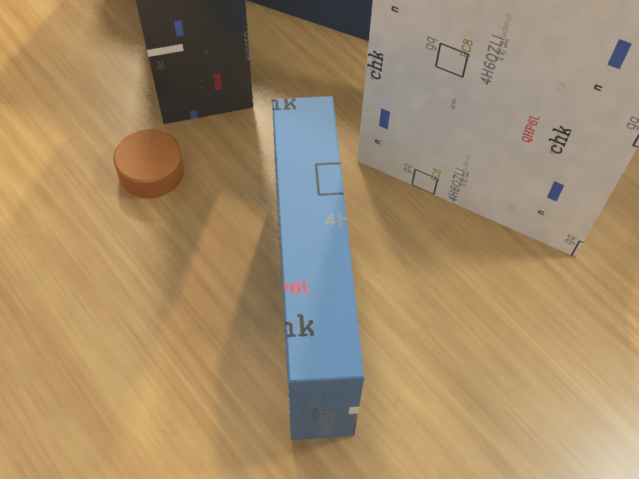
Could you work out the distance between the box at column 315, row 272 and the spot at pixel column 486, row 42, in inches? Round it.
Approximately 6 inches
The cylinder at column 148, row 163 closer than 30 inches to the lens? (Y/N)
Y
How much larger is the depth of the spot at pixel column 356, row 112 than that of the box at column 315, row 272, in inches? Round it.
Approximately 7 inches
Is the spot at pixel column 394, row 9 located more distant from the camera compared to the spot at pixel column 133, row 223? (Y/N)
N
What distance is the spot at pixel column 551, row 152 from the camera at, in inches? Round it.
Approximately 18 inches
The spot at pixel column 486, row 42 — depth, in inches? Round it.
Approximately 16 inches
From where this photo was taken, how far away is the spot at pixel column 206, row 56, in inches? Round it.
Approximately 21 inches
Estimate how far the spot at pixel column 572, row 125 lies from the cylinder at column 148, row 163 in the physical scene. (Unit: inches) Round it.
Approximately 10 inches
